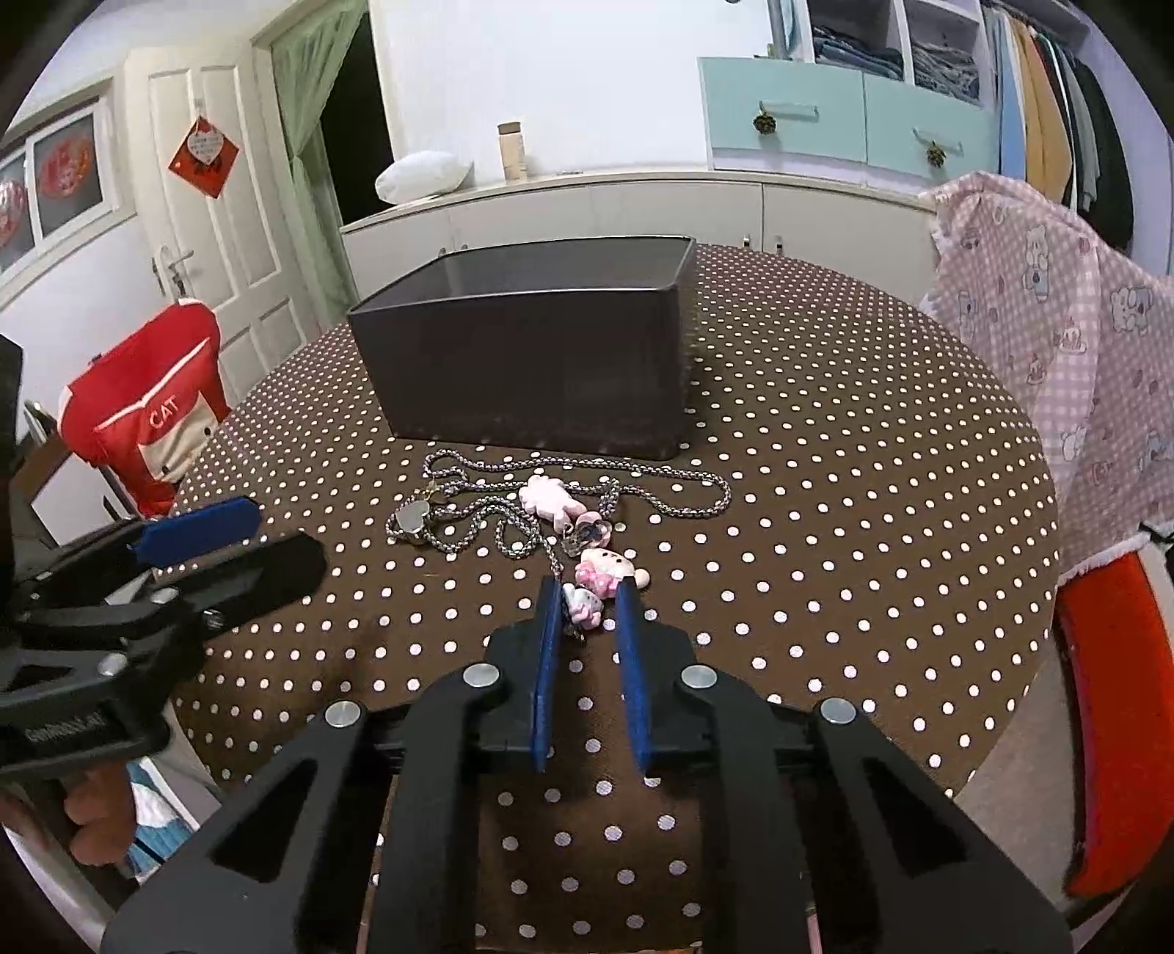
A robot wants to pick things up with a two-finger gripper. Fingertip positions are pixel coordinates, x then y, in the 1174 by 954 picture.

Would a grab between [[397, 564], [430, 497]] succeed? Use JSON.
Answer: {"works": true}

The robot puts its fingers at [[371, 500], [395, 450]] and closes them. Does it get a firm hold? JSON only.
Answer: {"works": false, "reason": "misses"}

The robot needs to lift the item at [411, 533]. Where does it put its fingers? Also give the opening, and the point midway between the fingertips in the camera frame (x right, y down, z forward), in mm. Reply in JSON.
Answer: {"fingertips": [[402, 569], [434, 493]], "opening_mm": 37, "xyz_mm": [-61, 19, 157]}

